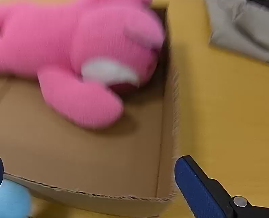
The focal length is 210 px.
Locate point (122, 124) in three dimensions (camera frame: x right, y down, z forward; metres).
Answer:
(-0.016, 0.021, 0.281)

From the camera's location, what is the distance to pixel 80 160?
0.242 m

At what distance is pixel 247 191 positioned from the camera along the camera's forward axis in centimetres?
21.8

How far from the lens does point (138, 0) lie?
11.45 inches

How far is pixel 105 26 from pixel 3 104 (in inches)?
8.28

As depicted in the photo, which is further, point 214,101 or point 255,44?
point 255,44

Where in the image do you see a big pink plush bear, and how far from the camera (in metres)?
(68, 55), 0.266 metres

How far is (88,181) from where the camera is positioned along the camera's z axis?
225mm

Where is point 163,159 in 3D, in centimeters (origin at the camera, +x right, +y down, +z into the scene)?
(3.3, 5.6, 22.4)

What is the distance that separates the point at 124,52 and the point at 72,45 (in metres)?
0.070

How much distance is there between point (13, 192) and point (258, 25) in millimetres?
562

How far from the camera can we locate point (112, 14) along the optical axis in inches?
9.91

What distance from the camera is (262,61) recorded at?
1.312ft

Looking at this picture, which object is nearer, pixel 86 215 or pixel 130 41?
pixel 86 215

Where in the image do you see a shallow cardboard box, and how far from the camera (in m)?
[58, 147], 0.252 m

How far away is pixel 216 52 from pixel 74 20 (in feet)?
0.977

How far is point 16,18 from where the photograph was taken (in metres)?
0.299

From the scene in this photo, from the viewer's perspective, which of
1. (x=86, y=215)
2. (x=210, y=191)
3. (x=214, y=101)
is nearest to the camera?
(x=210, y=191)

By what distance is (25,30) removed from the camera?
0.282m

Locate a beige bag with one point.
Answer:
(258, 35)
